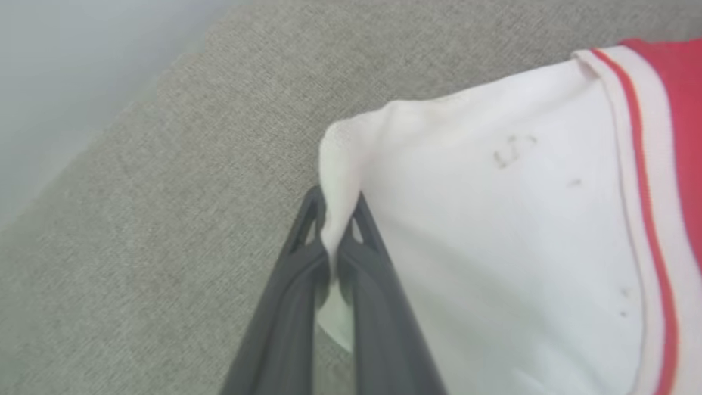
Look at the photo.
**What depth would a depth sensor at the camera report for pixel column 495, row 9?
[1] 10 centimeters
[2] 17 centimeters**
[2]

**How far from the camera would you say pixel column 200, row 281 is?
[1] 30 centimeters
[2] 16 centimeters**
[2]

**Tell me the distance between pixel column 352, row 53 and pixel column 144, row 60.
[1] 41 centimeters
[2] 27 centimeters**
[2]

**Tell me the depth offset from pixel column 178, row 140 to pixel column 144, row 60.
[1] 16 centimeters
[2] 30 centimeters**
[1]

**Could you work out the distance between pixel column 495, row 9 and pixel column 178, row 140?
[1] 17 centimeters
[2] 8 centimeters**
[1]

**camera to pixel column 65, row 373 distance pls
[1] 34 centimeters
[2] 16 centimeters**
[2]

